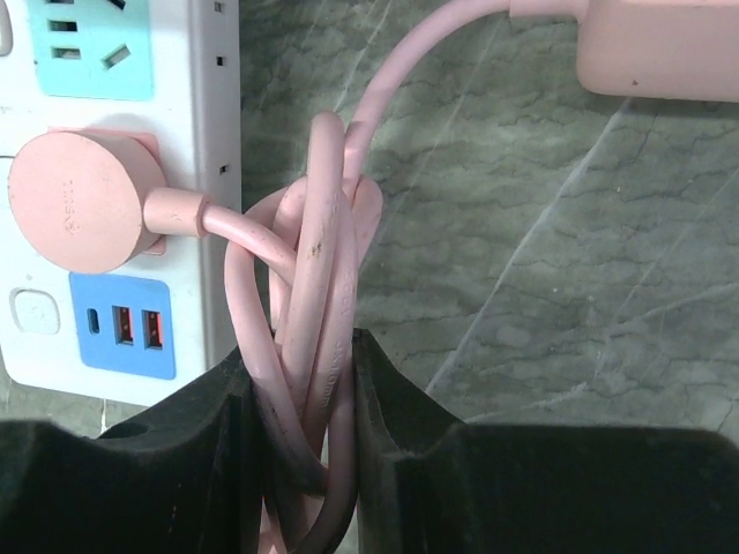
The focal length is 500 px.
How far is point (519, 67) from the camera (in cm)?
14.7
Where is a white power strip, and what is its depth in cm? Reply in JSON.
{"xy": [114, 66], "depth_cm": 12.9}
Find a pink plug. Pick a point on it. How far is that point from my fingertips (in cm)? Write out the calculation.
Where the fingertips would meet: pixel (314, 337), depth: about 14.9 cm
Pink plug: pixel (98, 208), depth: about 12.5 cm
Ahead = object depth - fingertip depth = 12.5 - 14.9 = -2.4 cm
Right of the fingertips: about -5.3 cm
Down from the fingertips: about -3.5 cm
Straight-line distance = sqrt(ahead^2 + right^2 + down^2) = sqrt((-2.4)^2 + (-5.3)^2 + (-3.5)^2) = 6.8 cm
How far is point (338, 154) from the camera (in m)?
0.110
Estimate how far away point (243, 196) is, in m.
0.176
